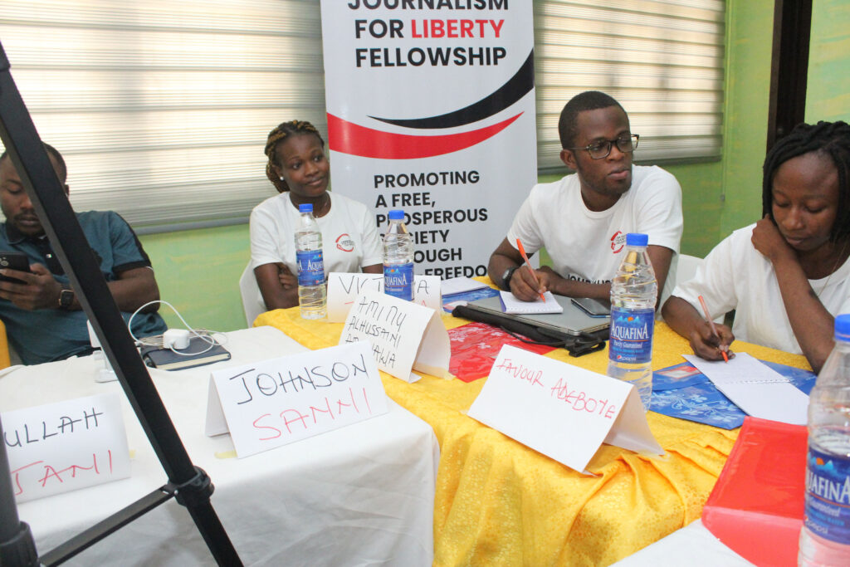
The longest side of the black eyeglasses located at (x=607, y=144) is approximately 16 centimeters.
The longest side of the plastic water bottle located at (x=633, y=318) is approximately 24 centimeters.
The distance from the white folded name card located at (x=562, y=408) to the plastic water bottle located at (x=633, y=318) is 16 centimeters.
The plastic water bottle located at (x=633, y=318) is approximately 6 centimeters in width.
